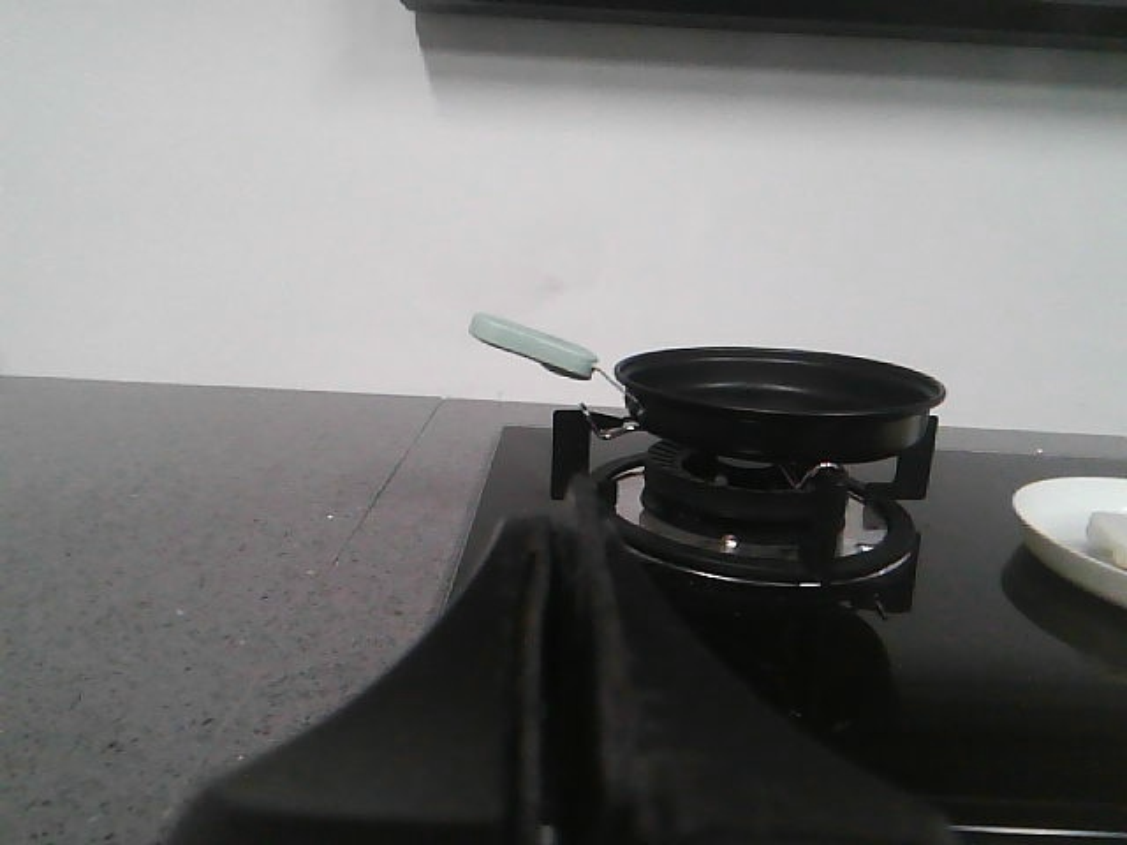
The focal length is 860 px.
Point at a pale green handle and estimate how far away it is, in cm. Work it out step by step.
Location: (569, 360)
Edges: (470, 324), (594, 368)
Size in pixels = √((594 - 470)² + (368 - 324)²) = 132 px
True size ≈ 6.3 cm
Distance from the camera = focal length × true size / size in pixels = 860 × 6.3 / 132 = 41.0 cm
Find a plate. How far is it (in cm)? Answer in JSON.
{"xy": [1053, 509], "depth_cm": 48.0}
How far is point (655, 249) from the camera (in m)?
0.719
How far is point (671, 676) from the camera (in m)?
0.073
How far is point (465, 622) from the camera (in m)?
0.085
